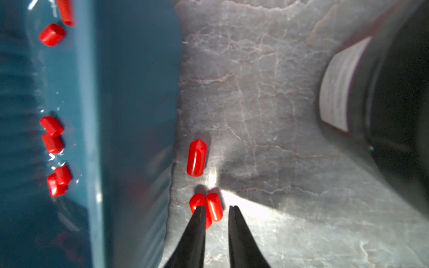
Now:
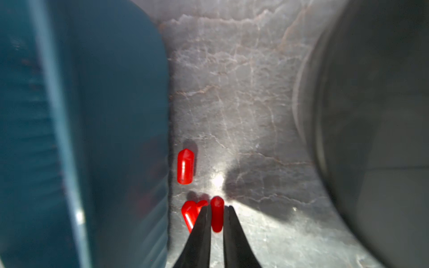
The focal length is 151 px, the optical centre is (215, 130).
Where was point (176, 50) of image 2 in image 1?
[194, 33]
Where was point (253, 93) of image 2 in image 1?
[276, 85]
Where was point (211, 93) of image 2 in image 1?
[230, 82]
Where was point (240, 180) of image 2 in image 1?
[254, 172]
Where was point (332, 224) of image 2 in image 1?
[341, 213]
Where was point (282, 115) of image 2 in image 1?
[304, 109]
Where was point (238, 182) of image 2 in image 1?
[252, 174]
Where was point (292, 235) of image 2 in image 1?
[302, 225]
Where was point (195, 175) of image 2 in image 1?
[206, 167]
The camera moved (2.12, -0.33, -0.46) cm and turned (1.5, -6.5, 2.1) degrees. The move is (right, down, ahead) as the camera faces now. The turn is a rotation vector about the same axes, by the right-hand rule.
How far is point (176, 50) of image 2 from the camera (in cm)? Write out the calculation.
Same point in image 1: (194, 33)
Lens distortion: small, but non-square pixels can throw off triangulation
Depth by eye ≈ 9.8 cm
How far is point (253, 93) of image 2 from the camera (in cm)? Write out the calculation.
Same point in image 1: (276, 85)
Lens distortion: small
With the camera's turn undone = (276, 85) rotated by (-1.5, 6.5, -2.1) degrees = (295, 84)
Disparity in x = 295 − 253 = 42 px
Pixels from centre = 295 − 215 = 80 px
Depth = (focal length × move right − pixels from centre × move ahead) ÷ disparity = (151 × 2.12 − 80 × (-0.46)) ÷ 42 = (320.12 − (-36.8)) ÷ 42 = 356.92 ÷ 42 = 8.5 cm
